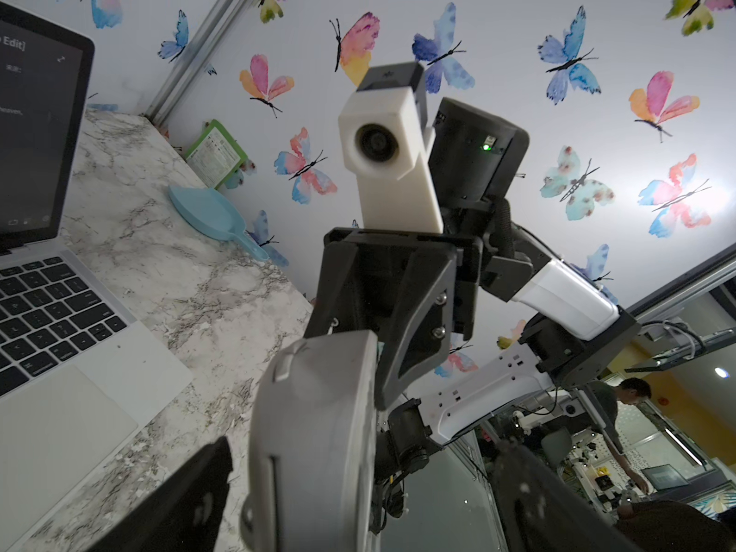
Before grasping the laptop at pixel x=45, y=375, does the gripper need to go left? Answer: Yes.
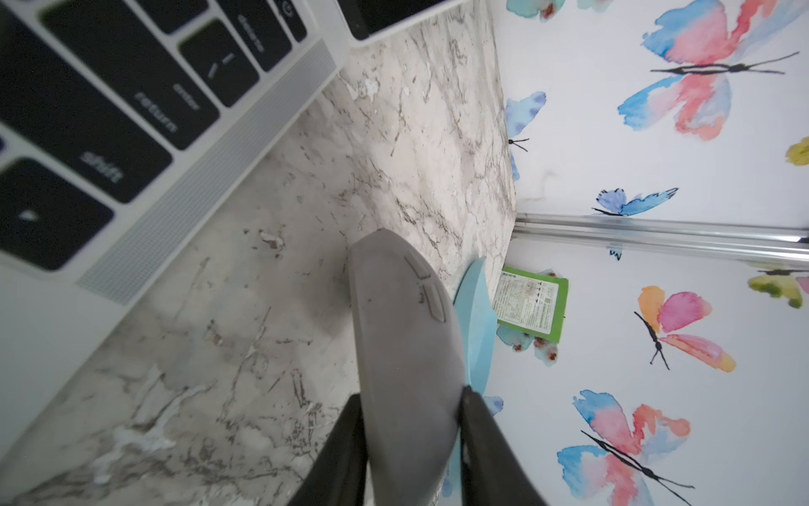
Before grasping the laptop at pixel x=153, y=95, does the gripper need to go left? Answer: Yes.
